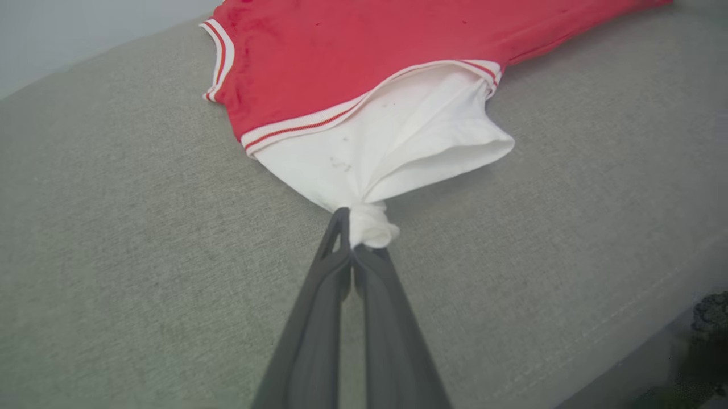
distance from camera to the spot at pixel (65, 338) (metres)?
0.138 metres, roughly.
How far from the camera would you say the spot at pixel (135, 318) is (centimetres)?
About 14.1 centimetres.
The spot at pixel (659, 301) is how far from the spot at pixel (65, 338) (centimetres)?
Straight line: 31.6 centimetres.
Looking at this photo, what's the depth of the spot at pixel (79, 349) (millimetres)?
Approximately 135 millimetres.
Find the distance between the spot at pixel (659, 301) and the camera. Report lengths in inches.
I'd say 5.4 inches.
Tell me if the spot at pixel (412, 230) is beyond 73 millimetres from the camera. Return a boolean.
true
